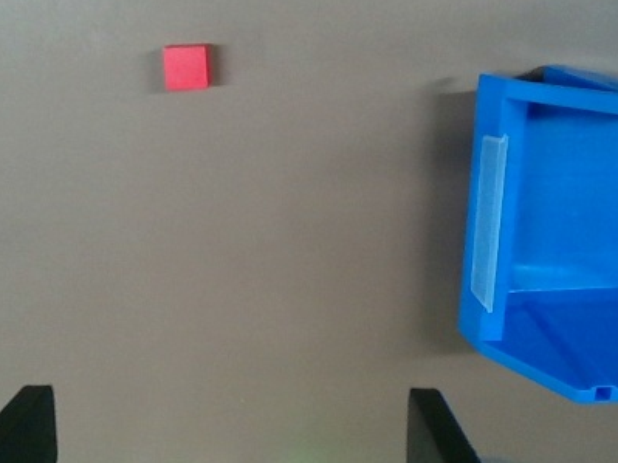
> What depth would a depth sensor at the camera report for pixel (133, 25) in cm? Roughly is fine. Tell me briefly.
Roughly 50 centimeters from the viewpoint.
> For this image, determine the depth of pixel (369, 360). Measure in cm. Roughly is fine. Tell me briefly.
63 centimeters or so.
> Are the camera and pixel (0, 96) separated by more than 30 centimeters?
Yes
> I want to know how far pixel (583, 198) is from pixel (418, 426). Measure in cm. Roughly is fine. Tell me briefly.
roughly 50 centimeters
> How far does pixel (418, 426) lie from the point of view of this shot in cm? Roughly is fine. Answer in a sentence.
Its depth is about 14 centimeters.
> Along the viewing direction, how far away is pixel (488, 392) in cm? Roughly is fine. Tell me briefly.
Maybe 65 centimeters.
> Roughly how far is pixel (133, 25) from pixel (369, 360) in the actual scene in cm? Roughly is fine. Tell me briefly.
About 40 centimeters.
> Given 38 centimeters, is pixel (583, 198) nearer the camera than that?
No
